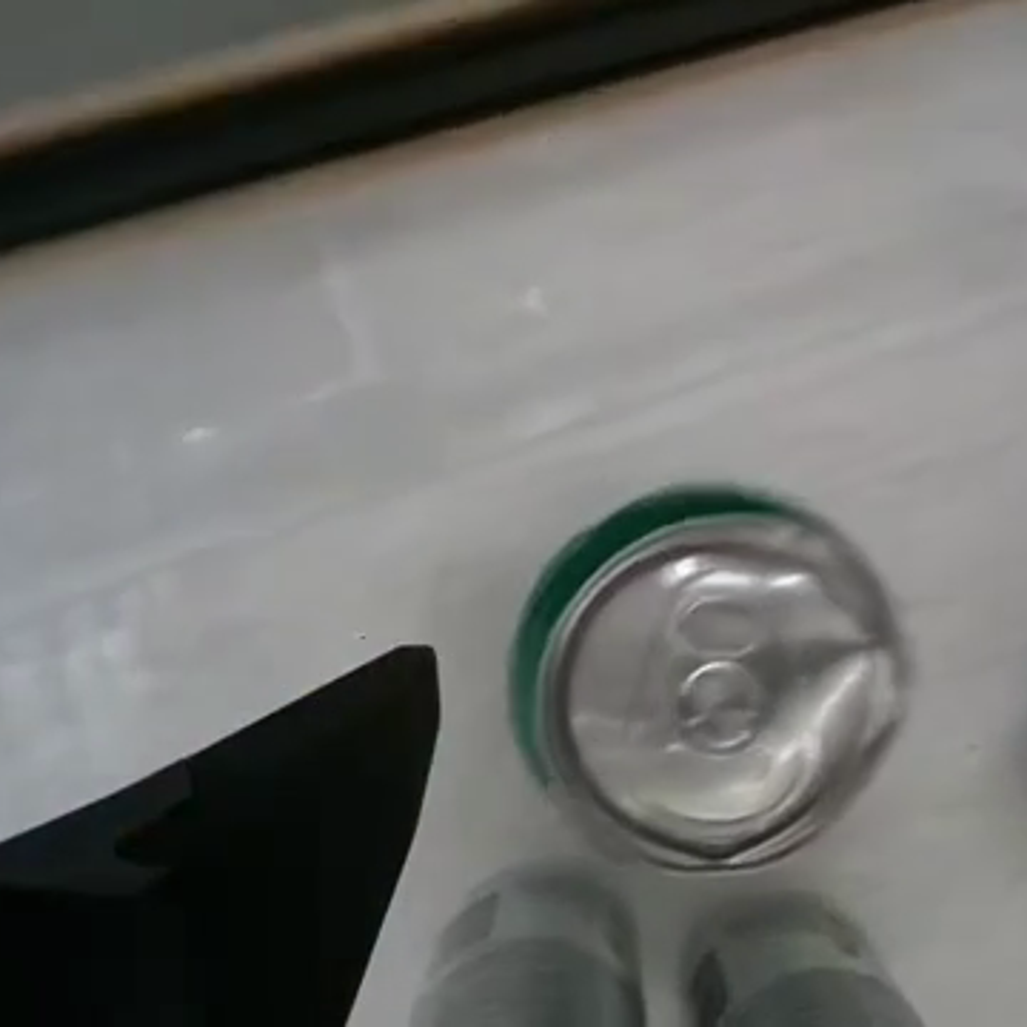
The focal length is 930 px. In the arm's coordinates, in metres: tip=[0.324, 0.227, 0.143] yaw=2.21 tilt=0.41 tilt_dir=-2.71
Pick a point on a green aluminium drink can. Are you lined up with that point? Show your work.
Green aluminium drink can: pixel (668, 743)
Where the gripper would land: (640, 618)
Gap right in the image ≈ -0.006 m (as if seen from straight overhead; perspective puts the point's pixel right of the landing spot)
Gap up in the image ≈ -0.011 m
Image right, in the arm's axes = (cos(yaw), sin(yaw)) = (cos(2.21), sin(2.21)) = (-0.597, 0.803)
Image up, in the arm's axes = (-sin(yaw), cos(yaw)) = (-0.803, -0.597)
Move = gap right * image right + gap up * image up = -0.006 * (-0.597, 0.803) + (-0.011) * (-0.803, -0.597) = (0.012, 0.002) m
New position = tip + move = (0.324, 0.227) + (0.012, 0.002) = (0.336, 0.229) m
Length of the move = sqrt(0.012^2 + 0.002^2) = 0.012 m
Lined up (within 0.02 m)? 0.012 < 0.02, so yes
